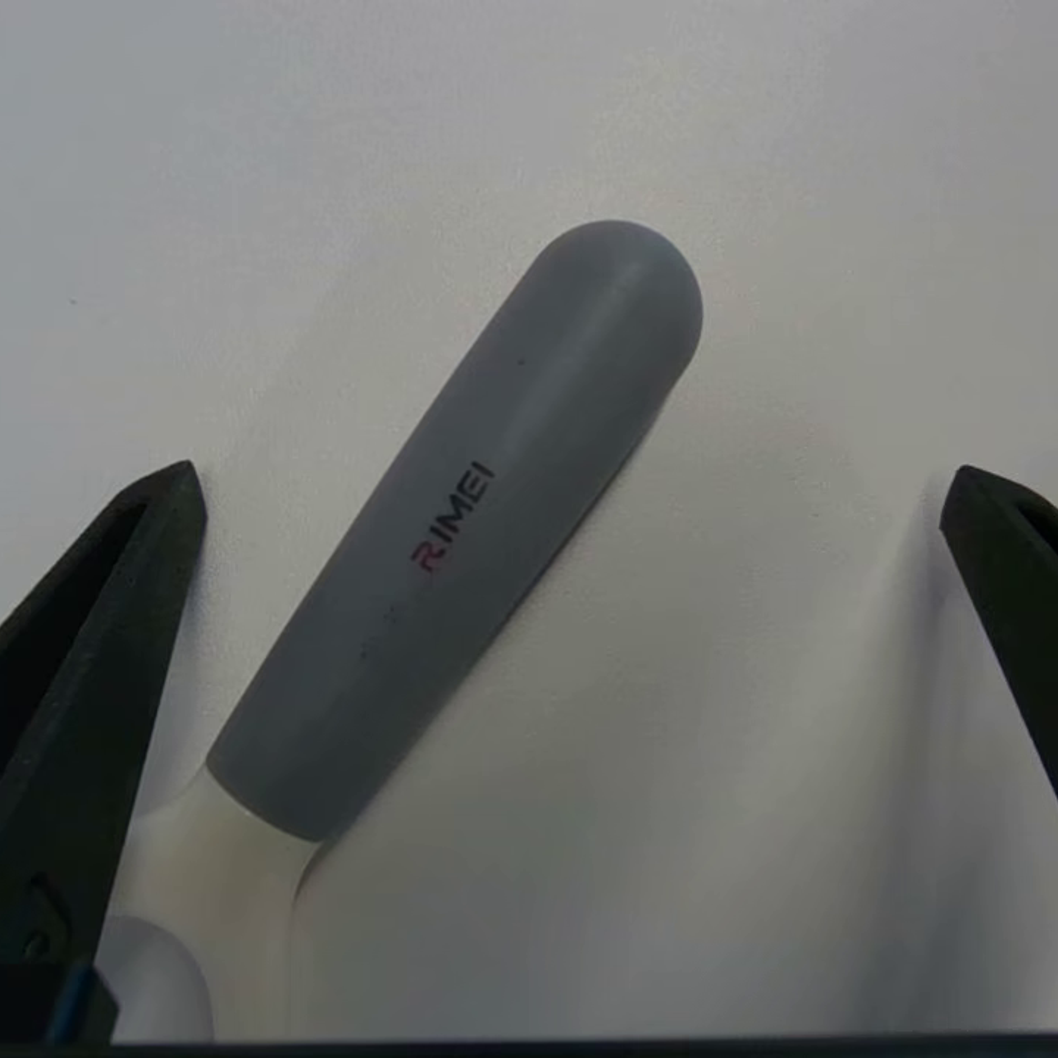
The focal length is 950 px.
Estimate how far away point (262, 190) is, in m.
0.142
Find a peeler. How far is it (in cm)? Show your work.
Location: (457, 545)
Opposite edges: (194, 954), (634, 226)
Size in pixels = √((634 − 194)² + (954 − 226)²) = 851 px
Physical size ≈ 10.9 cm
Distance = focal length × physical size / size in pixels = 950 × 10.9 / 851 = 12.2 cm
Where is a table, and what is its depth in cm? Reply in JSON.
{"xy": [883, 221], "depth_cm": 14.7}
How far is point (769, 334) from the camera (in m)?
0.143
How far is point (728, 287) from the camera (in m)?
0.144
